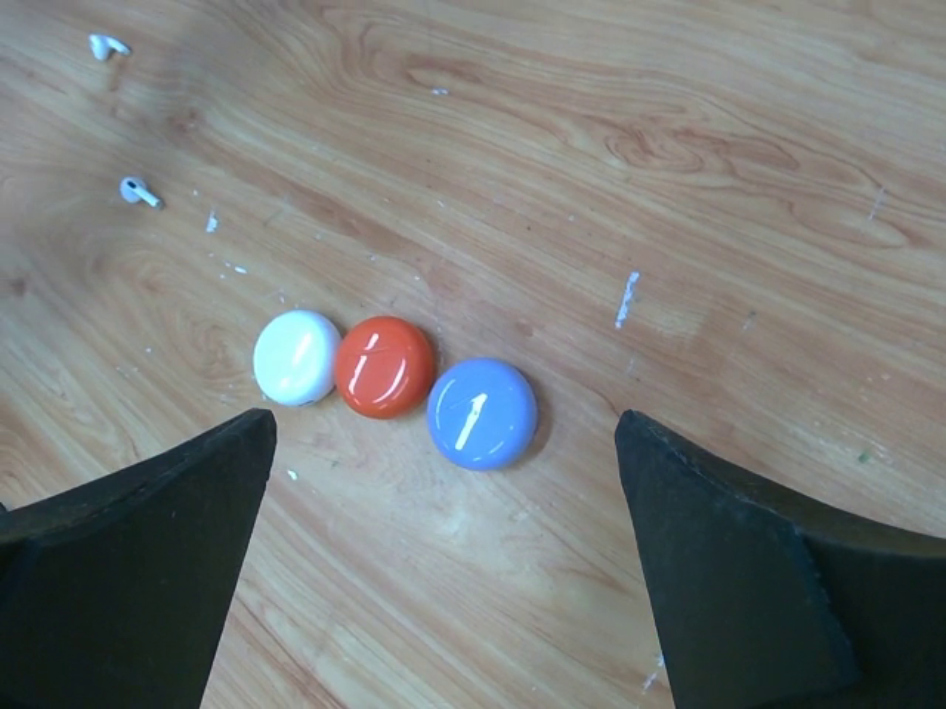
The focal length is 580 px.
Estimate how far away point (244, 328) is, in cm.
32.6
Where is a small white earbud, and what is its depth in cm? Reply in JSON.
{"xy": [133, 188], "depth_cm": 36.8}
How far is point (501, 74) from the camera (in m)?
0.30
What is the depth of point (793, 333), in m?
0.23
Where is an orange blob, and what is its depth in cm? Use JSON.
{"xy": [386, 370], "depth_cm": 26.4}
